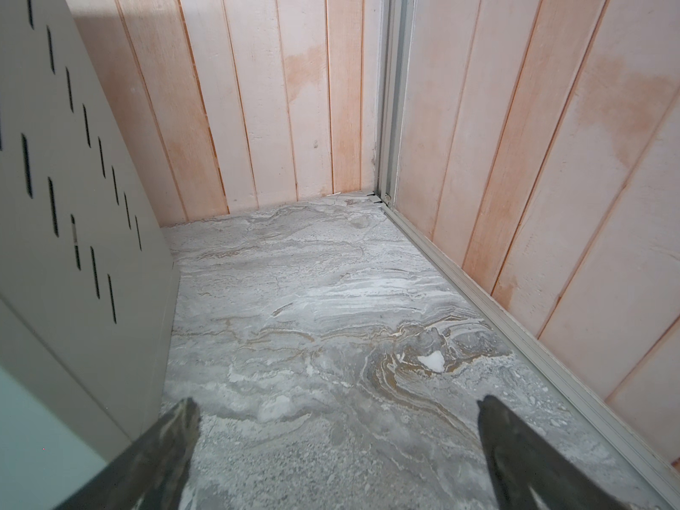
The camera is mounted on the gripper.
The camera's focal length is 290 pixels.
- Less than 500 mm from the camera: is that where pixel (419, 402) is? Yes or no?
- yes
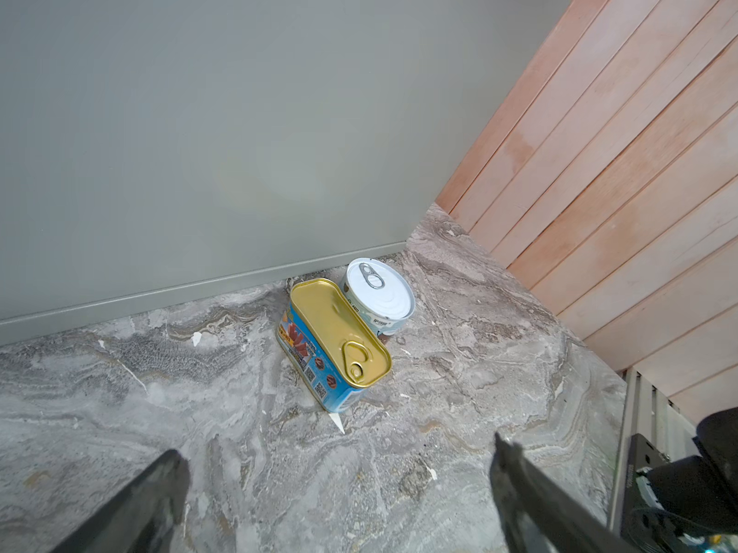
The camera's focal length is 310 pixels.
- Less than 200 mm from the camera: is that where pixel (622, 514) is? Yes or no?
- no
